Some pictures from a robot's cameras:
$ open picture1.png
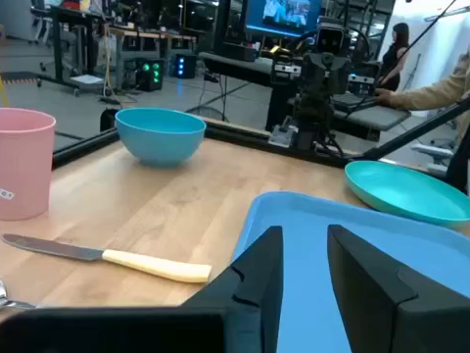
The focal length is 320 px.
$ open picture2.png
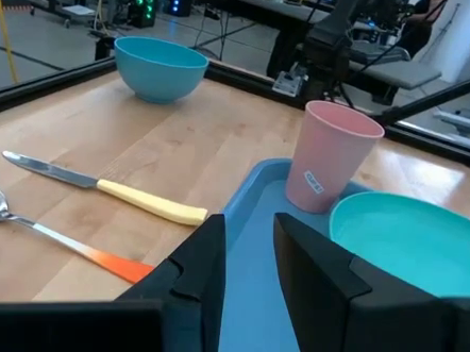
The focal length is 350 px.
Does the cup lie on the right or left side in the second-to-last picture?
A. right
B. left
B.

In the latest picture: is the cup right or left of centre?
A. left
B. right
B.

